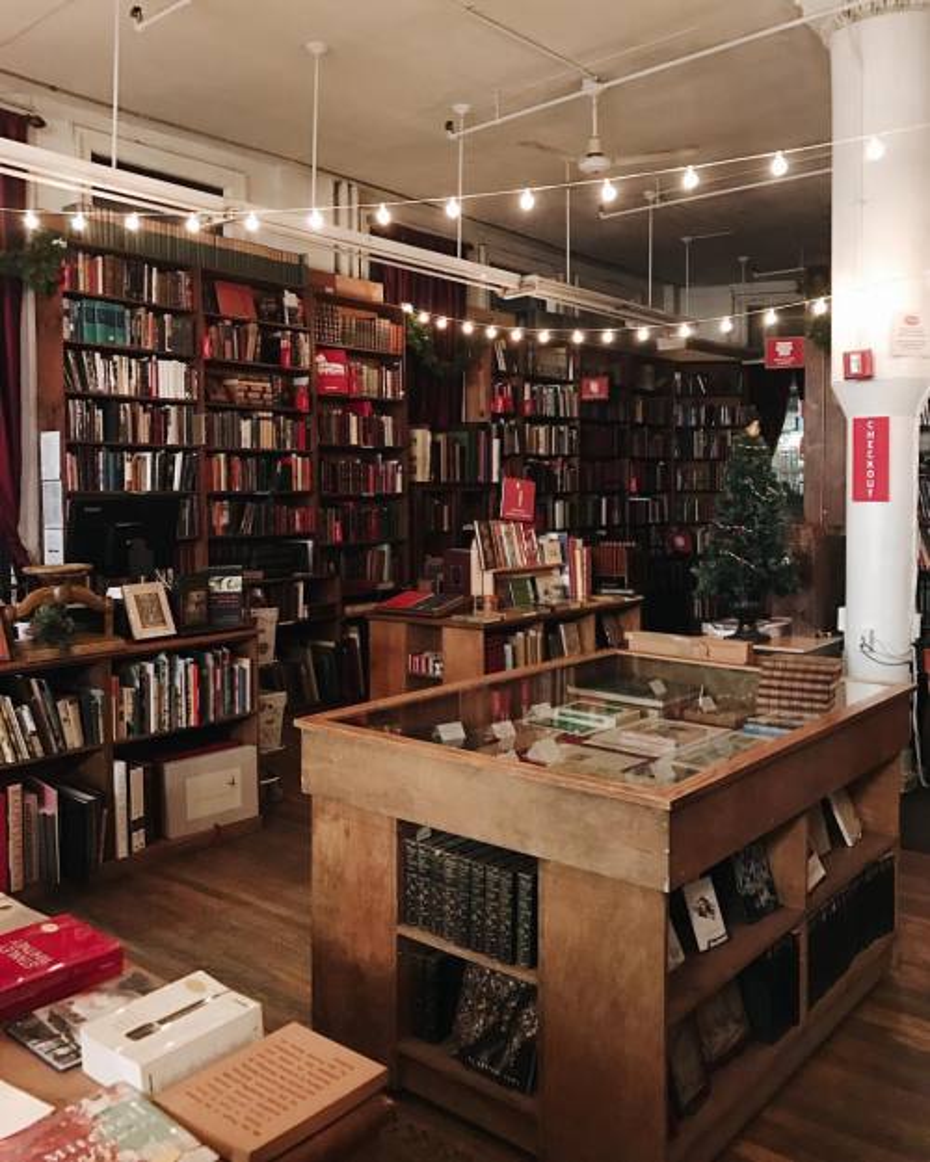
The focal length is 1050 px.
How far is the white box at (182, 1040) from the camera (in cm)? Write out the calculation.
Endpoints: (86, 1075), (247, 996)
Actual span: about 29.9 cm
Span in pixels = sqrt((247 - 86)^2 + (1075 - 996)^2) = 179 px
Depth = focal length * actual span / span in pixels = 1050 * 29.9 / 179 = 175.4 cm
